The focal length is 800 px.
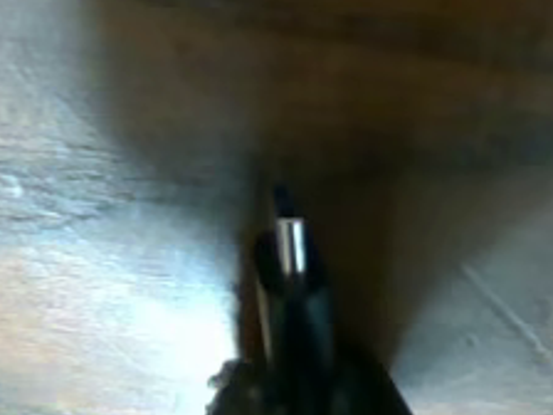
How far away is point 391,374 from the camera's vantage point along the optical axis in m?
0.10

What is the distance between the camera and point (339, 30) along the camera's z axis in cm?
6.9

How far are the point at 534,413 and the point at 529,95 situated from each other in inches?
1.78

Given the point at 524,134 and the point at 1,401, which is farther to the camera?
the point at 1,401

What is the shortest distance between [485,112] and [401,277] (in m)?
0.02

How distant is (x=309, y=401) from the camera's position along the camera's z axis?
0.288ft

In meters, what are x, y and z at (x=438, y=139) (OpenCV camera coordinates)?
(0.015, -0.007, 0.075)

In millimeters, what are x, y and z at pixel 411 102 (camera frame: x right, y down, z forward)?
(12, -10, 73)

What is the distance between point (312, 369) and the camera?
0.09m

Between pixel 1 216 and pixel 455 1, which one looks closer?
pixel 455 1

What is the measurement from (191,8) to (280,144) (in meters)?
0.02

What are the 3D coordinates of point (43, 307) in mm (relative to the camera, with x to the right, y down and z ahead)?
(-27, 12, 96)

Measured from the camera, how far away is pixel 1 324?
99mm

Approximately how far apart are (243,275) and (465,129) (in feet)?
0.10

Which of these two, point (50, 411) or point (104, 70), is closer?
point (104, 70)

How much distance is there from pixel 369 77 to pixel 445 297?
1.13 inches

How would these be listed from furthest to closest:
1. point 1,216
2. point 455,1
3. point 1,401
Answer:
1. point 1,401
2. point 1,216
3. point 455,1

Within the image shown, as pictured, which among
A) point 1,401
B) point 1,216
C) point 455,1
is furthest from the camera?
point 1,401

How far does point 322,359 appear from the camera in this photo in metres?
0.09

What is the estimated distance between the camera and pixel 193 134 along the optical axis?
0.08 metres

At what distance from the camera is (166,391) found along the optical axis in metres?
0.10

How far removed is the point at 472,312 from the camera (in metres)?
0.09
